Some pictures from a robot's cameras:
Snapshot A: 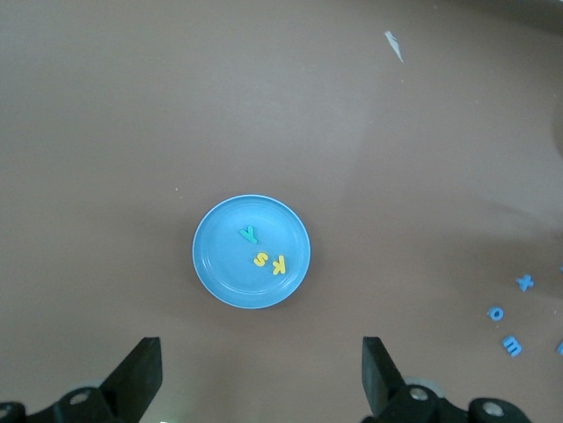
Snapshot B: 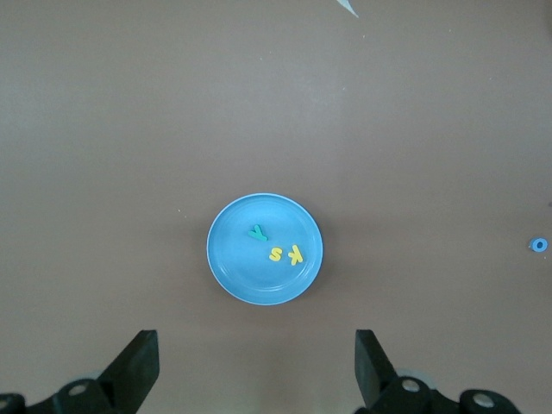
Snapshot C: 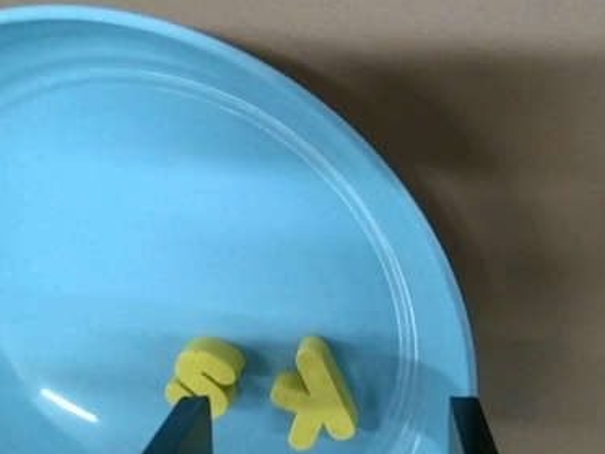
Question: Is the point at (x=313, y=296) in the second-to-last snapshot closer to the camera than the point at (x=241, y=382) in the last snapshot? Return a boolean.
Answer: False

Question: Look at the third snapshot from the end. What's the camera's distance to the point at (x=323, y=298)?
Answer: 620 millimetres

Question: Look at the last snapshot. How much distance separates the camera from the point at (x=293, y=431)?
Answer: 196 millimetres

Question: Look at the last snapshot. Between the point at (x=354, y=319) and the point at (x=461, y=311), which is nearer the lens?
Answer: The point at (x=461, y=311)

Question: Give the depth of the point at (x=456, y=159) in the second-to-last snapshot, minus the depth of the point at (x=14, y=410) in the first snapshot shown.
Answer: 459 millimetres

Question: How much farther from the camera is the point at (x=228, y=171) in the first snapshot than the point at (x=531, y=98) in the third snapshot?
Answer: 424 millimetres

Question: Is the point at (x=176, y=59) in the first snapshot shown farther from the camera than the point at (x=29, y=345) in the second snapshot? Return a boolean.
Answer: False

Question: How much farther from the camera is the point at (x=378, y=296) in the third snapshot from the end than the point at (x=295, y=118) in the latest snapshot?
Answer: 471 millimetres

